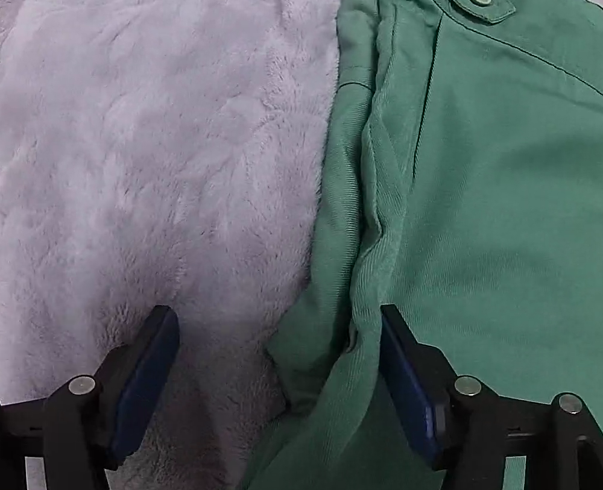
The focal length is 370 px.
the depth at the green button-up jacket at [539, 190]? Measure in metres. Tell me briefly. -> The green button-up jacket at [539, 190] appears at a camera distance of 0.126 metres.
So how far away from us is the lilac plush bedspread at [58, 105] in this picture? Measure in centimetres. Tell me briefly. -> The camera sees the lilac plush bedspread at [58, 105] at a depth of 11.3 centimetres.
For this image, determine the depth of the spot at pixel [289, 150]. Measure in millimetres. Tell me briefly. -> Looking through the camera, the spot at pixel [289, 150] is about 126 millimetres away.
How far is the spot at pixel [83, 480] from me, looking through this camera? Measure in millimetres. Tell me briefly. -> The camera sees the spot at pixel [83, 480] at a depth of 47 millimetres.
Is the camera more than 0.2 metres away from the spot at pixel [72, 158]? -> nope
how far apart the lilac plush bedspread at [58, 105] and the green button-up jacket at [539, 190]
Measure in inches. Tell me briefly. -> Straight-line distance, the lilac plush bedspread at [58, 105] to the green button-up jacket at [539, 190]: 7.6 inches.
